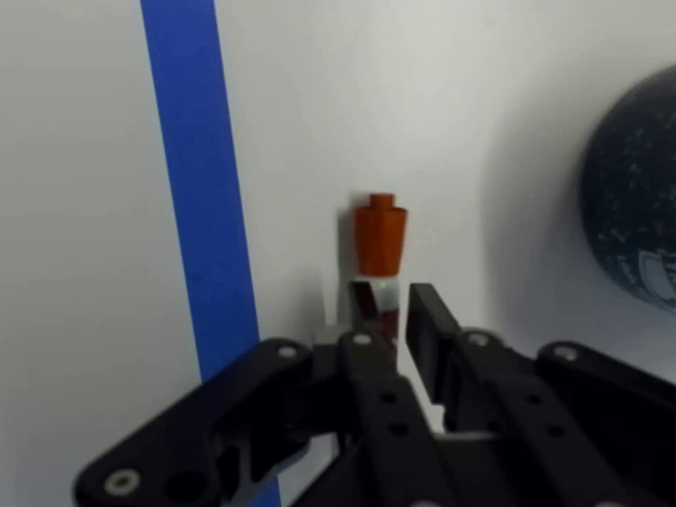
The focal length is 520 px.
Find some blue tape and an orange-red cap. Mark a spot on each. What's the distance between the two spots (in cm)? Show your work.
Blue tape: at (227, 326), depth ~ 19.2 cm
Orange-red cap: at (379, 219), depth ~ 17.9 cm
Difference in the image plane ~ 6.6 cm
Depth difference = 19.2 - 17.9 = 1.3 cm
Total distance = sqrt(difference in the image plane**2 + depth difference**2) = sqrt(6.6**2 + 1.3**2) = 6.7 cm
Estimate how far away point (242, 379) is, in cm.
11.0
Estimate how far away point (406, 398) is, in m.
0.097
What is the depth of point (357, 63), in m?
0.179
